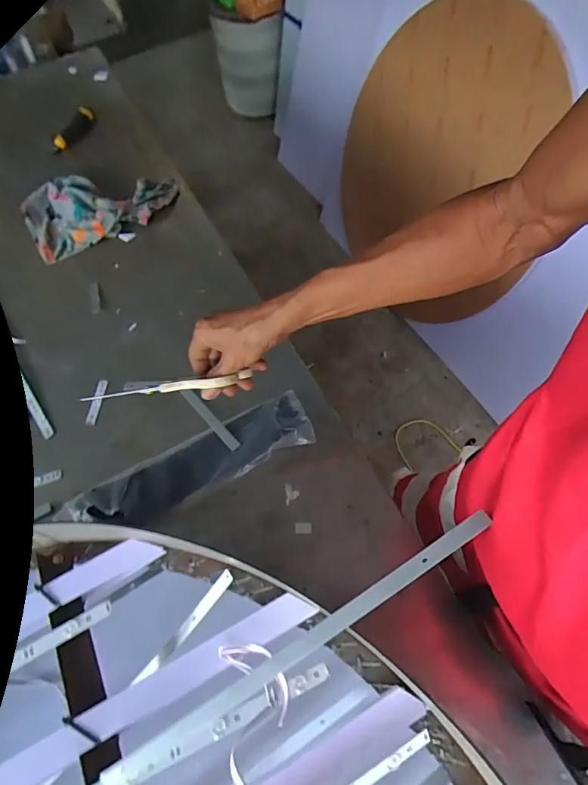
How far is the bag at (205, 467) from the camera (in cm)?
58.5
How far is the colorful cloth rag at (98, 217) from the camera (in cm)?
86.1
